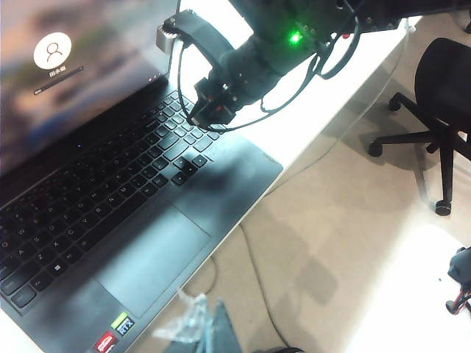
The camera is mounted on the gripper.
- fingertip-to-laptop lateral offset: Left 144 mm.
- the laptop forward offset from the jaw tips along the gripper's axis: 290 mm.
